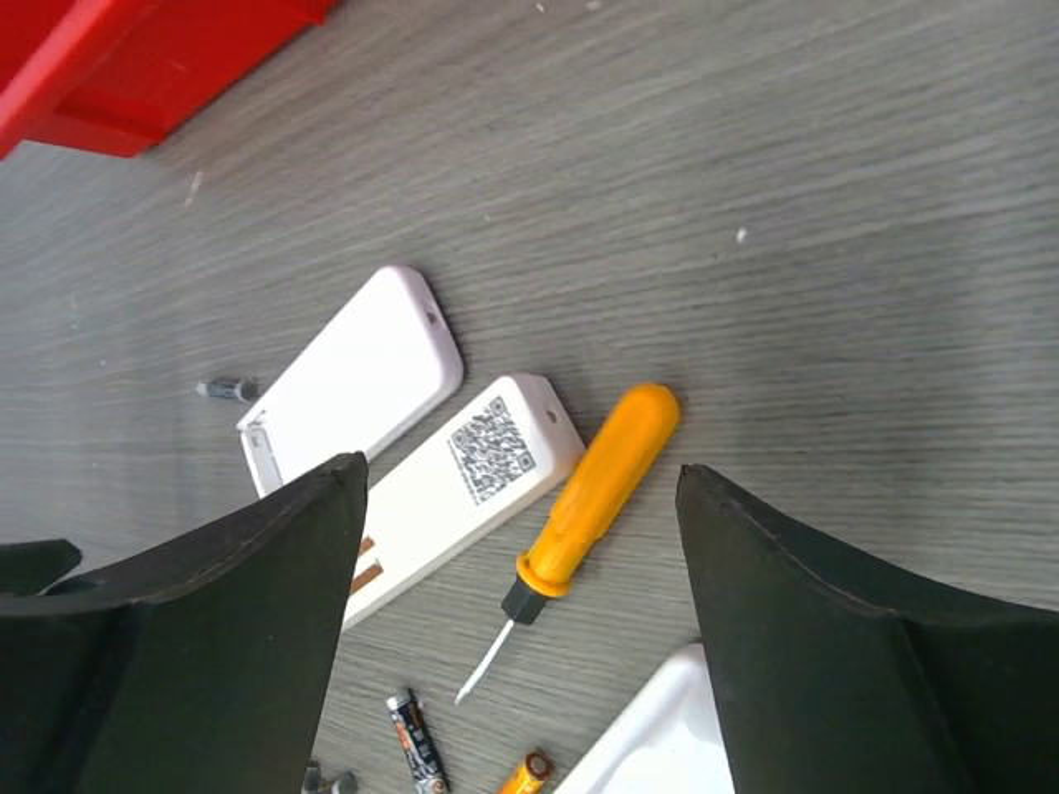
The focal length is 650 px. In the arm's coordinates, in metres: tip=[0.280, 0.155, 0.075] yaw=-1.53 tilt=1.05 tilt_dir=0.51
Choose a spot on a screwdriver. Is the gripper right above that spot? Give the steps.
Screwdriver: at (637, 429)
Spot straight below the gripper: (616, 462)
Gap right in the picture ≈ 0.006 m
Gap up in the picture ≈ 0.010 m
Picture right, in the arm's axes = (cos(yaw), sin(yaw)) = (cos(-1.53), sin(-1.53)) = (0.041, -0.999)
Picture up, in the arm's axes = (-sin(yaw), cos(yaw)) = (0.999, 0.041)
Move = gap right × picture right + gap up × picture up = 0.006 × (0.041, -0.999) + 0.010 × (0.999, 0.041) = (0.010, -0.006) m
New position = tip + move = (0.280, 0.155) + (0.010, -0.006) = (0.290, 0.149) m
Distance to move = √(0.010² + (-0.006)²) = 0.012 m
Lined up (within 0.02 m)? 0.012 < 0.02, so yes
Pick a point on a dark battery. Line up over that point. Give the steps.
Dark battery: at (424, 761)
Spot straight below the gripper: (616, 462)
Gap right in the picture ≈ -0.092 m
Gap up in the picture ≈ -0.121 m
Picture right, in the arm's axes = (cos(yaw), sin(yaw)) = (cos(-1.53), sin(-1.53)) = (0.041, -0.999)
Picture up, in the arm's axes = (-sin(yaw), cos(yaw)) = (0.999, 0.041)
Move = gap right × picture right + gap up × picture up = -0.092 × (0.041, -0.999) + (-0.121) × (0.999, 0.041) = (-0.125, 0.087) m
New position = tip + move = (0.280, 0.155) + (-0.125, 0.087) = (0.155, 0.242) m
Distance to move = √((-0.125)² + 0.087²) = 0.152 m
Lined up before the move (within 0.02 m)? 0.152 ≥ 0.02, so no
